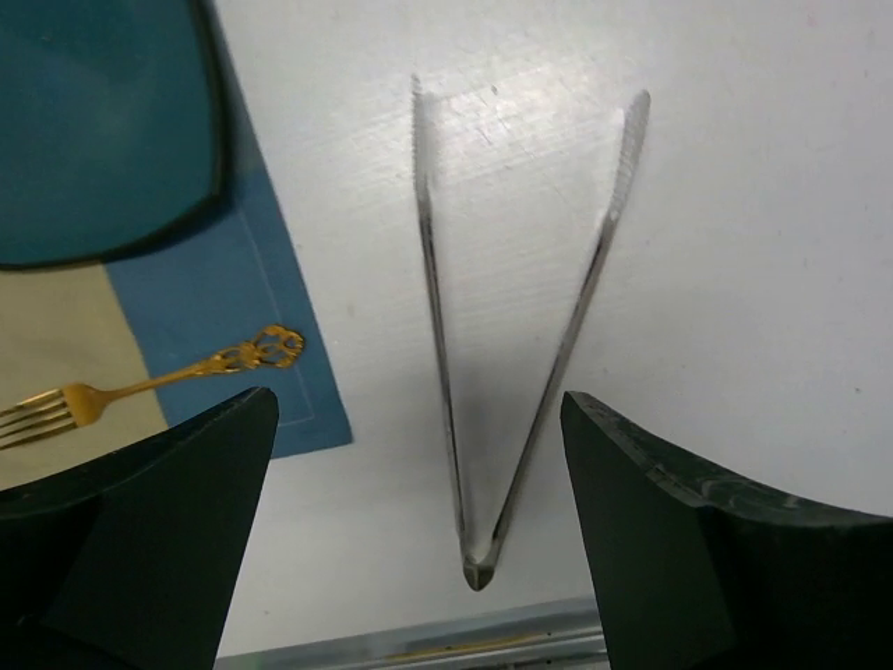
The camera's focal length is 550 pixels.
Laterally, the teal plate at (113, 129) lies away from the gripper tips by 6.5 in to the left.
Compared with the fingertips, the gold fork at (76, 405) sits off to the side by 8.6 in to the left.
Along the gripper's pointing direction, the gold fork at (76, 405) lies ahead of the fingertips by 3.8 in.
